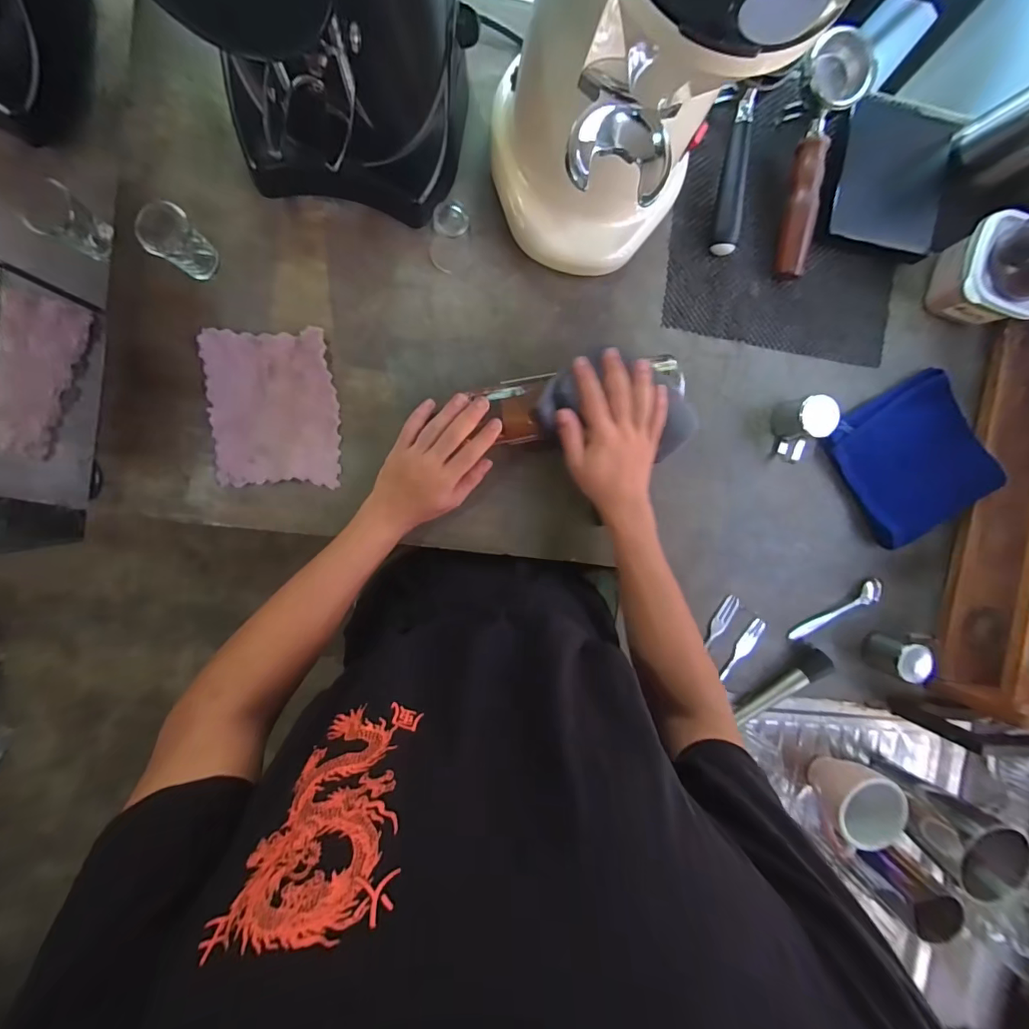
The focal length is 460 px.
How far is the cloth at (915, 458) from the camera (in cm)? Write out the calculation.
Opposite edges: (851, 496), (971, 427)
Physical size ≈ 17.0 cm
Apparent size = √((971 - 851)² + (496 - 427)²) = 138 px
Distance = focal length · physical size / apparent size = 460 · 17.0 / 138 = 56.7 cm
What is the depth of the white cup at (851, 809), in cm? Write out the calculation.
Opposite edges: (818, 803), (908, 803)
Physical size ≈ 11.3 cm
Apparent size = 908 - 818 = 90 px
Distance = focal length · physical size / apparent size = 460 · 11.3 / 90 = 57.8 cm
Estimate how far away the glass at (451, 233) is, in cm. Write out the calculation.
Opposite edges: (449, 200), (449, 275)
Physical size ≈ 7.7 cm
Apparent size = 275 - 200 = 75 px
Distance = focal length · physical size / apparent size = 460 · 7.7 / 75 = 47.2 cm
